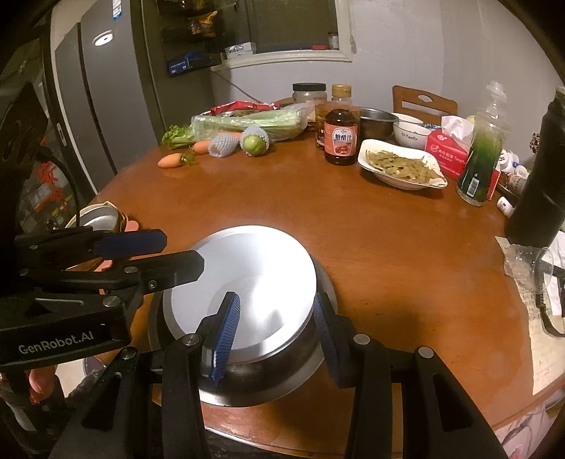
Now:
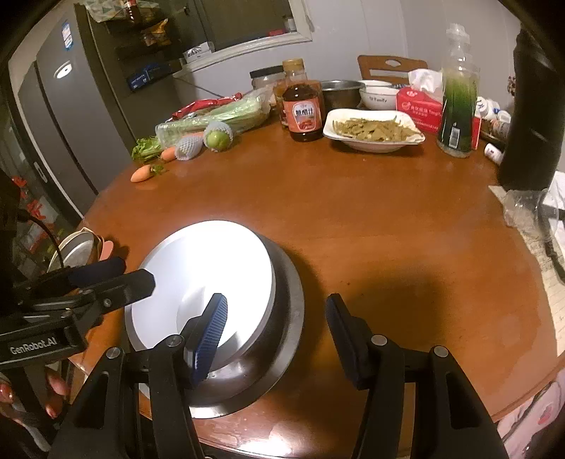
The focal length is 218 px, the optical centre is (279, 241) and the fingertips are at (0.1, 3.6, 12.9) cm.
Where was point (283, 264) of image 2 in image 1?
[322, 280]
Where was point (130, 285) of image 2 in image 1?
[179, 267]
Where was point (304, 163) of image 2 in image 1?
[336, 185]
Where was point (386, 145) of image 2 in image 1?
[411, 184]
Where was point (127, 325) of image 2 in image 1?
[165, 309]
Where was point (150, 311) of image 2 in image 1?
[188, 297]
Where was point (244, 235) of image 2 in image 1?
[294, 246]
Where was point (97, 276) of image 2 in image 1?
[132, 248]
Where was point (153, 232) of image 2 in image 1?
[179, 222]
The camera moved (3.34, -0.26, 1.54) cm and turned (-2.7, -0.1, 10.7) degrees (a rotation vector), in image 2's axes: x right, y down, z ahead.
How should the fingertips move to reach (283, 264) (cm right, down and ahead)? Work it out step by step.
Match in image 1: (322, 280)
Lens distortion: small
Corrected for the turn = (322, 280) rotated by (2.7, 0.1, -10.7) degrees = (328, 261)
Disparity in x = 328 - 283 = 45 px
Pixels from centre = 328 - 279 = 49 px
Depth = (focal length * move right - pixels from centre * move ahead) / disparity = (218 * 3.34 - 49 * 1.54) / 45 = (728.12 - 75.46) / 45 = 652.66 / 45 = 14.5 cm
Right of the camera = (x - centre x) * depth / focal length = (283 - 279) * 14.5 / 218 = 0.3 cm
Down from the camera = (y - centre y) * depth / focal length = (264 - 241) * 14.5 / 218 = 1.5 cm
Offset = (right, down, depth) - fingertips = (0.3, 1.5, 14.5) - (0.1, 3.6, 12.9) = (0.2, -2.1, 1.6) cm
Would closing now pinch that exact spot? no
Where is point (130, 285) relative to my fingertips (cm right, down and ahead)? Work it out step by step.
Match in image 1: (179, 267)
Lens distortion: too large to triangulate
Depth by eye: about 11.1 cm
Right of the camera: about -9.3 cm
Down from the camera: about 2.7 cm
Offset = (right, down, depth) - fingertips = (-9.3, 2.7, 11.1) - (0.1, 3.6, 12.9) = (-9.4, -0.9, -1.8) cm
Would closing now pinch that exact spot? no
